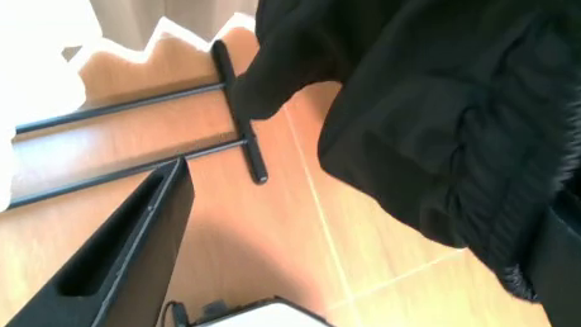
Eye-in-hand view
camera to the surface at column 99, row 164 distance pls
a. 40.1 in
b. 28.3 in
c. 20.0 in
a
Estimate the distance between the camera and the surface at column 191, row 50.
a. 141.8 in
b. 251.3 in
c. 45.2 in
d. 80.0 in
c
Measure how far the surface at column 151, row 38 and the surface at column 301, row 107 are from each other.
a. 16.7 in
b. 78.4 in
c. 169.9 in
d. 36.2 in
a
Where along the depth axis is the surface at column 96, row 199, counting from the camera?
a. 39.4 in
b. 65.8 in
a
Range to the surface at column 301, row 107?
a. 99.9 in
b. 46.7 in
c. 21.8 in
b
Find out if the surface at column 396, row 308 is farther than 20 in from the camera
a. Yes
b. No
a
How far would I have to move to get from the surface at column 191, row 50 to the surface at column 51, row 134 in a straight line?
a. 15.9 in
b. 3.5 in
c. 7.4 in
a
